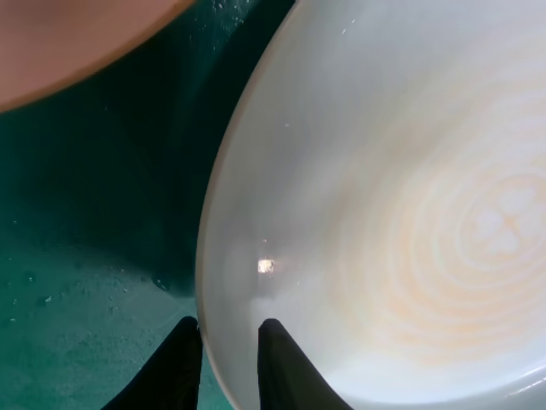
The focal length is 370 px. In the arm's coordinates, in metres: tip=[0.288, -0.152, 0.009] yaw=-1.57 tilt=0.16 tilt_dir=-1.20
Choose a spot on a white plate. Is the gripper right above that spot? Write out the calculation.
White plate: at (402, 180)
Going straight down, the gripper lands at: (221, 313)
Offset right in the picture ≈ 0.051 m
Offset up in the picture ≈ 0.036 m
Picture right, in the arm's axes = (cos(yaw), sin(yaw)) = (cos(-1.57), sin(-1.57)) = (0.001, -1.000)
Picture up, in the arm's axes = (-sin(yaw), cos(yaw)) = (1.000, 0.001)
Move = offset right × picture right + offset up × picture up = 0.051 × (0.001, -1.000) + 0.036 × (1.000, 0.001) = (0.036, -0.051) m
Target = tip + move = (0.288, -0.152) + (0.036, -0.051) = (0.324, -0.203) m
Distance to move = √(0.036² + (-0.051)²) = 0.062 m
Lined up (within 0.02 m)? 0.062 ≥ 0.02, so no
